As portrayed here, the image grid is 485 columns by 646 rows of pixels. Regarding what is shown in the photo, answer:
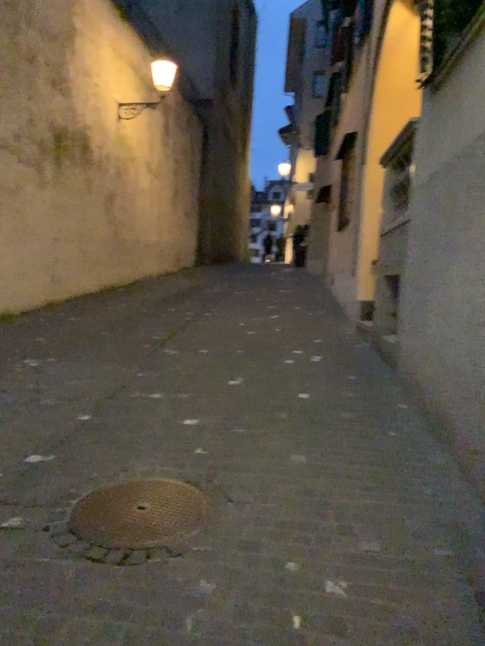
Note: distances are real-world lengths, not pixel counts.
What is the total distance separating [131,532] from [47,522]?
1.43ft

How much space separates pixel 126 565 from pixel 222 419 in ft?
6.25

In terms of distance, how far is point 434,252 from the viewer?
161 inches

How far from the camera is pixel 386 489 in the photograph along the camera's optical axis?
3.09m

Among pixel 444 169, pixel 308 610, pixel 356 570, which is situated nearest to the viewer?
pixel 308 610

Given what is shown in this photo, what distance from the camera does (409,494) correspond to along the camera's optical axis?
3.04 meters

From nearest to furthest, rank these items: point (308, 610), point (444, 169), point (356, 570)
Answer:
point (308, 610) < point (356, 570) < point (444, 169)

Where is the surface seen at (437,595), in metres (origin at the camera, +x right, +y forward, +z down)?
(0.81, 2.25, 1.17)

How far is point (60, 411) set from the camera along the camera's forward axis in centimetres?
427

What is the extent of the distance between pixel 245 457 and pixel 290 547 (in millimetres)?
1022

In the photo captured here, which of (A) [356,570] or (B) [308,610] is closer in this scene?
(B) [308,610]

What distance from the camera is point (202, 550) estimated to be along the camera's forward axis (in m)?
2.48

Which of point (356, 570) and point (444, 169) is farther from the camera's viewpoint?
point (444, 169)

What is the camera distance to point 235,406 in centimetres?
449

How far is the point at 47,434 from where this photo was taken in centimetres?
381

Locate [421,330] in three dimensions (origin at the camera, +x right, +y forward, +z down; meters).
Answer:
(1.34, 4.00, 0.11)

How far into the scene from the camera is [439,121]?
13.1 feet

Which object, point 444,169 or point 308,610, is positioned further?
point 444,169

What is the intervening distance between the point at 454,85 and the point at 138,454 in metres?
3.46

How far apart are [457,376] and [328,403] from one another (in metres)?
1.12

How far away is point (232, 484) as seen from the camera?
312 centimetres

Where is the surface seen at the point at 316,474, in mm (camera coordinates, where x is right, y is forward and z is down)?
(450, 3266, 962)

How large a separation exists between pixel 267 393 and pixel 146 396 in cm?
107
